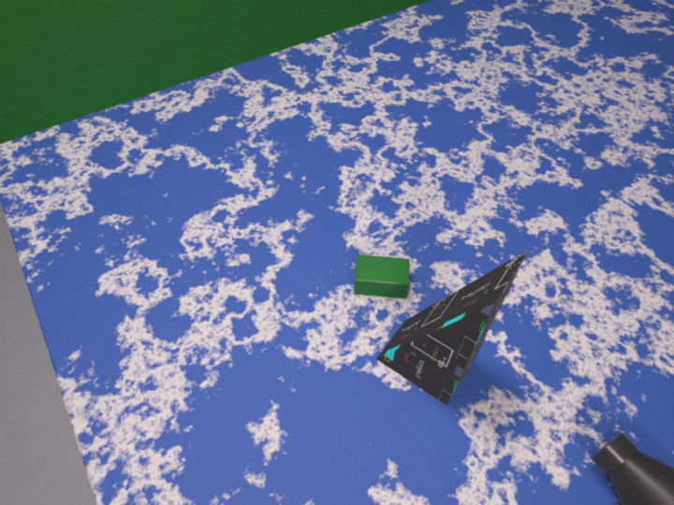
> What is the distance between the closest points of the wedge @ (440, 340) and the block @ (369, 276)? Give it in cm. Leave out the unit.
2.3
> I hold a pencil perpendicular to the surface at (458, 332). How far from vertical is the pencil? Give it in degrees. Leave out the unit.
90
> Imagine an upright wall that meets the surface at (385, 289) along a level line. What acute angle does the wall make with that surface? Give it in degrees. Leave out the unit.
0
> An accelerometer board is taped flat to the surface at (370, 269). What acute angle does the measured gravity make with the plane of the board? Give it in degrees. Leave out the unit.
90
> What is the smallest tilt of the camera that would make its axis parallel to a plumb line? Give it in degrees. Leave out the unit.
38
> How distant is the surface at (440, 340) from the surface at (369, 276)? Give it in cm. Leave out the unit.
12.5
